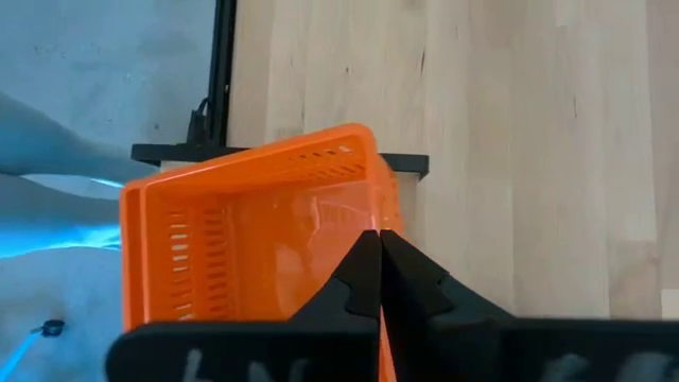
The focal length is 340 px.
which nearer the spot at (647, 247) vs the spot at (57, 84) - the spot at (647, 247)
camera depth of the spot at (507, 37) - 39 cm
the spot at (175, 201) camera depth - 20 cm
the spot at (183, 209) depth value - 20 cm
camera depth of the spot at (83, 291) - 124 cm
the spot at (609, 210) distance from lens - 36 cm
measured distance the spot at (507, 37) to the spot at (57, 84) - 156 cm
